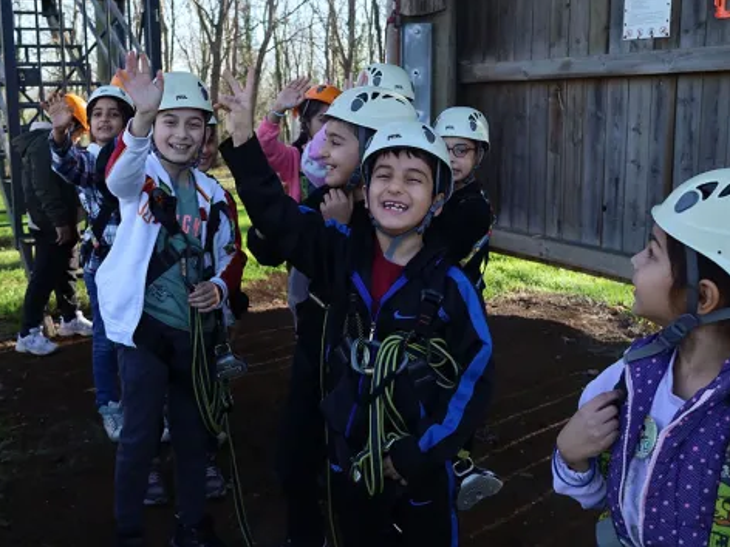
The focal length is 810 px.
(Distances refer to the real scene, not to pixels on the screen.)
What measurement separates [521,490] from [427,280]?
2.13 m

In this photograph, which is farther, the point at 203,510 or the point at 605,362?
the point at 605,362

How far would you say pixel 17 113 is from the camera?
8.31 metres

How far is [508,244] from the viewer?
22.0 feet

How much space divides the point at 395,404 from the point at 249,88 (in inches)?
50.5

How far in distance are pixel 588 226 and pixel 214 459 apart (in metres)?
3.17

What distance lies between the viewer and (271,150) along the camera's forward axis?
4.18 metres

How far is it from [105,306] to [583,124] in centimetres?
379

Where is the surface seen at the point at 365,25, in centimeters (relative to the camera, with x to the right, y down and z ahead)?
(3, -915, 2970)

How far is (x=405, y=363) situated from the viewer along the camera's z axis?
2612mm

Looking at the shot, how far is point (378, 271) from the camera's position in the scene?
2845 mm

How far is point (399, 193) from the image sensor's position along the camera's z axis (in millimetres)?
2739

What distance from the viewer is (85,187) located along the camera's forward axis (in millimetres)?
5295

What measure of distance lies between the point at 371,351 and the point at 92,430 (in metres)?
3.25

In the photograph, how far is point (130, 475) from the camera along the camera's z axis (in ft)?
11.6

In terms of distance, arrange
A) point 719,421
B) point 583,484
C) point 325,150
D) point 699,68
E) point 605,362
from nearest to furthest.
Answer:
point 719,421 → point 583,484 → point 325,150 → point 699,68 → point 605,362

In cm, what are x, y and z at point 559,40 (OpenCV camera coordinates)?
(143, -171, 588)

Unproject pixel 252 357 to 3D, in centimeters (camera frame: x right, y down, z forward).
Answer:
(-92, 69, 667)

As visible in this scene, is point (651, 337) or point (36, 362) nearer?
point (651, 337)

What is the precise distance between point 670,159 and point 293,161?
2563 millimetres

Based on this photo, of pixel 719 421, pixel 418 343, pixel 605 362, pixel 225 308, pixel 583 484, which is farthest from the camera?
pixel 605 362

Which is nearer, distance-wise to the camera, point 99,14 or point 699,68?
point 699,68

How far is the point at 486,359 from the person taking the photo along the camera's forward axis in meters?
2.69
